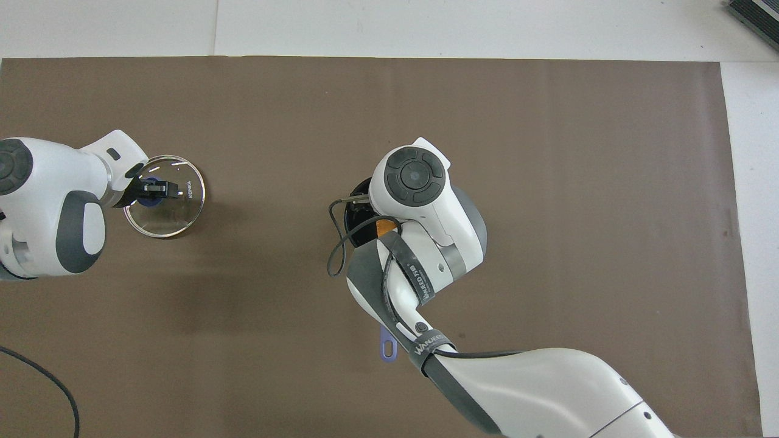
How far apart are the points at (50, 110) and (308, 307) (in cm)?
71.3
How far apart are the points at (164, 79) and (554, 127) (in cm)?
86.7
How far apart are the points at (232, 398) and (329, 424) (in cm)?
20.0
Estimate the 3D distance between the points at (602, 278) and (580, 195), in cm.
17.8
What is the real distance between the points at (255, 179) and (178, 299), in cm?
29.1
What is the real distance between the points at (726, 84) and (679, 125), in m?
0.146
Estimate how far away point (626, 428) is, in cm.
34.2
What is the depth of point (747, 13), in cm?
93.9
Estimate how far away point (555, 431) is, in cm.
36.1
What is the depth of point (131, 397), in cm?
81.7
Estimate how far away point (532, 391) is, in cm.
37.9
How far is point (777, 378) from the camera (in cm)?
84.7
